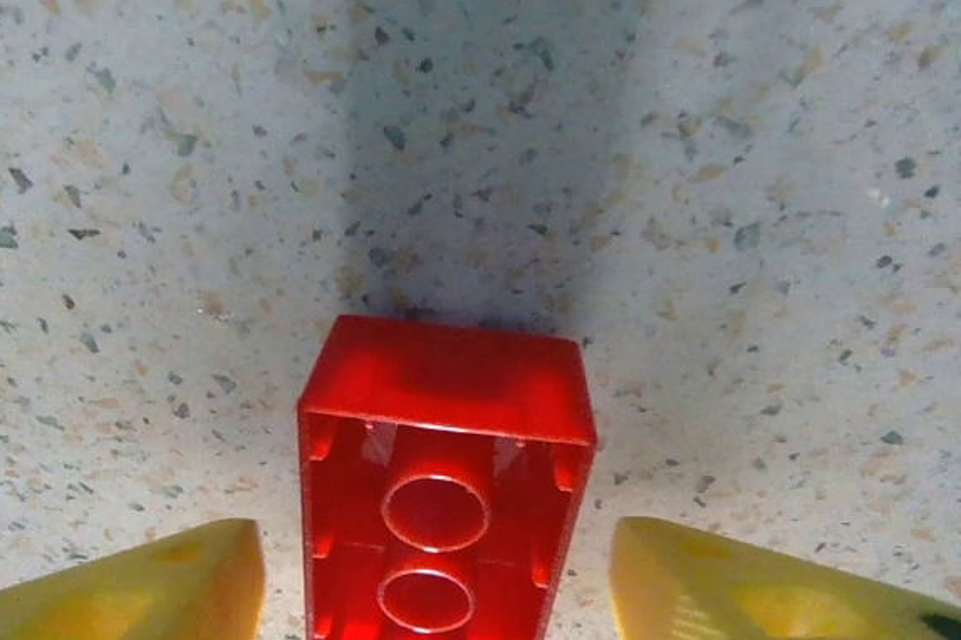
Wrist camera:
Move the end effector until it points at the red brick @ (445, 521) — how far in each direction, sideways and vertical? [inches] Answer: 0.0 inches to the right; 0.6 inches up
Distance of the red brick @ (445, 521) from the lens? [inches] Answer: 3.1 inches
